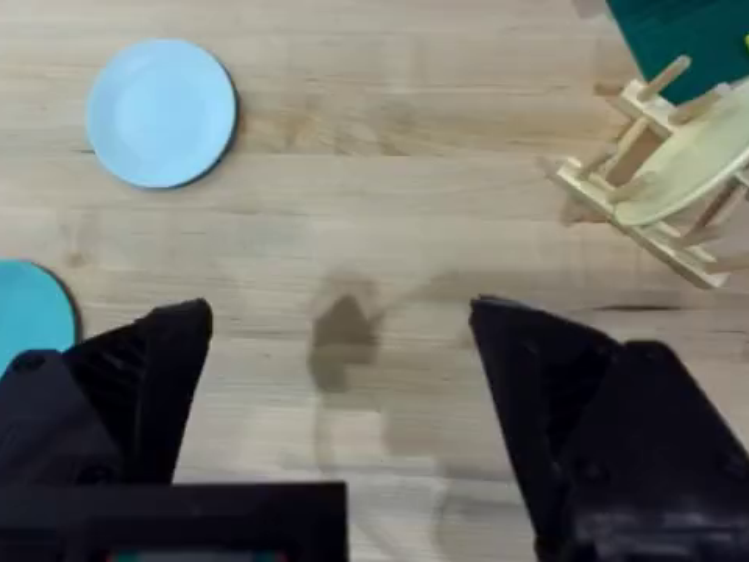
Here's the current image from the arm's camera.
**How wide does the plate at pixel column 163, row 100 measure? I need it in millimeters. Just the number.**
115

**What is the distance between the camera and the plate at pixel column 163, row 100? I need it in millimeters. Just the number.**
431

